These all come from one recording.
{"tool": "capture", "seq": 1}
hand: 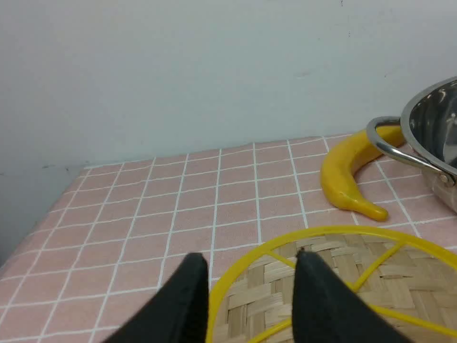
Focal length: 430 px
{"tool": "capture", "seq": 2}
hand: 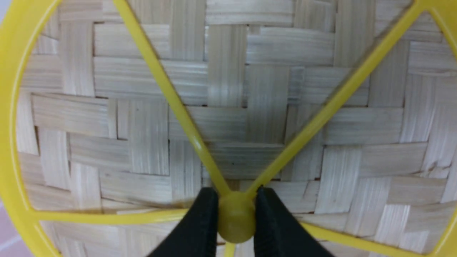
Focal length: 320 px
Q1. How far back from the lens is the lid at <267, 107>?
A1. 123mm

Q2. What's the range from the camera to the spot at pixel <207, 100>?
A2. 123mm

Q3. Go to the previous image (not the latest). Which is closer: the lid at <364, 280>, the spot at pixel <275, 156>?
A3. the lid at <364, 280>

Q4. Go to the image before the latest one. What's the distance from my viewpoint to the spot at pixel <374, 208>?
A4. 377mm

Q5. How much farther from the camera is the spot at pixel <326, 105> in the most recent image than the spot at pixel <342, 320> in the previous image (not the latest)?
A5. 43mm

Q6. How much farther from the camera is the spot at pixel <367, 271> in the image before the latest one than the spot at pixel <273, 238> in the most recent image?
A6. 236mm

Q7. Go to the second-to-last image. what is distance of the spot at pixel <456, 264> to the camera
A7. 305mm

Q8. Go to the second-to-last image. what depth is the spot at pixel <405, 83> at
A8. 522mm

